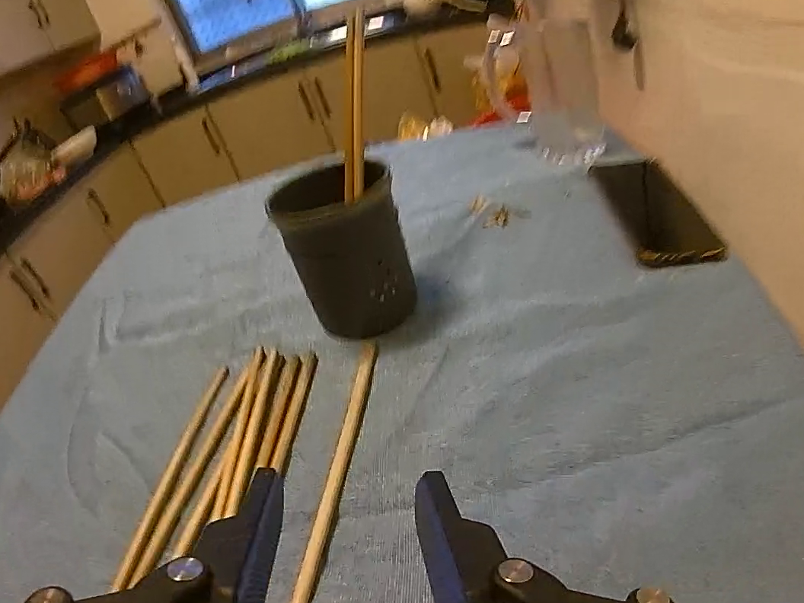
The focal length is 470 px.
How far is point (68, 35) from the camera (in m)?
1.40
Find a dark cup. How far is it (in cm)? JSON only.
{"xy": [349, 250], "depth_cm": 26.9}
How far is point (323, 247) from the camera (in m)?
0.27
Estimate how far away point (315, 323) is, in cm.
34.3
